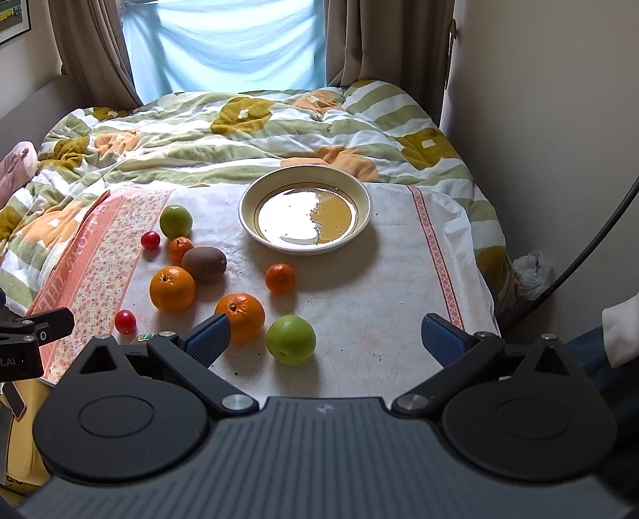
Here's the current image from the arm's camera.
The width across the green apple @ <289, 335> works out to 5.2 centimetres.
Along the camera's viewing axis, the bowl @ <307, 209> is 46.9 centimetres out.
